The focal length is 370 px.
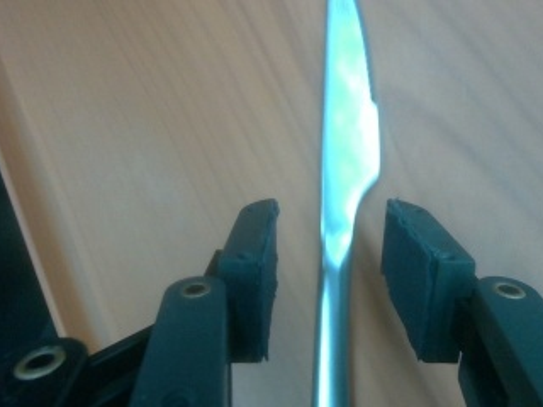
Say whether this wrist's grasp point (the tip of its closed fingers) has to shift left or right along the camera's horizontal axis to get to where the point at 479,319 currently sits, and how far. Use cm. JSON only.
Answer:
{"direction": "right", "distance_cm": 1.9}

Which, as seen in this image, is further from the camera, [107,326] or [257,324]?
[107,326]

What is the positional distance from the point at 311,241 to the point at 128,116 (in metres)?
0.095

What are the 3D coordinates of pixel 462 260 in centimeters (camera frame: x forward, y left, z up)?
(6.6, -3.5, -1.1)

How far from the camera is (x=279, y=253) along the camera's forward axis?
13.8 centimetres

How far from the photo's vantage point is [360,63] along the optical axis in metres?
0.140

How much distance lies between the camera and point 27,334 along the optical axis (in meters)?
0.184

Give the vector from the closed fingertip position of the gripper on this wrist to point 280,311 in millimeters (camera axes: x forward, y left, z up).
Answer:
(23, 13, -33)

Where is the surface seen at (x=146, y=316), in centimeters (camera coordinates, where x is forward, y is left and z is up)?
(14.7, 4.8, -4.4)

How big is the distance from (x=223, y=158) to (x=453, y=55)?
0.096 m

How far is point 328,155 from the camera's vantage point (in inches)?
5.44

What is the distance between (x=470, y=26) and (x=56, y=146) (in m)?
0.178

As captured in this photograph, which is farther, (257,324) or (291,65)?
(291,65)

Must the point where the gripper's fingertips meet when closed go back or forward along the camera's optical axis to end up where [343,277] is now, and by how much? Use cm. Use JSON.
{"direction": "forward", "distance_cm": 1.9}

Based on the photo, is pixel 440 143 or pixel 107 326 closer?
pixel 440 143

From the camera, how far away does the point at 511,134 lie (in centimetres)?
12.4

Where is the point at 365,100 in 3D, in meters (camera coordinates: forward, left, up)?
(0.138, -0.036, 0.039)

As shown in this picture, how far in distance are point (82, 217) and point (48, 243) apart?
0.64 inches

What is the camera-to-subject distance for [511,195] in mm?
121

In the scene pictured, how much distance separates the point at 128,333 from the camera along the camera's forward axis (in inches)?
5.81

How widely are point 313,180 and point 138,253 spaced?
0.076m

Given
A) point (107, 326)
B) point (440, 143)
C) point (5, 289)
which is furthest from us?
point (5, 289)

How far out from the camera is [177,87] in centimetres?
15.8

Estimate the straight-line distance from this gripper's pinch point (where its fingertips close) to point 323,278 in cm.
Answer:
2.9

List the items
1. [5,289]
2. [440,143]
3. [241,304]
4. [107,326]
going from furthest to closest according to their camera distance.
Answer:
[5,289] → [107,326] → [440,143] → [241,304]

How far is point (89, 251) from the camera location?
0.157 meters
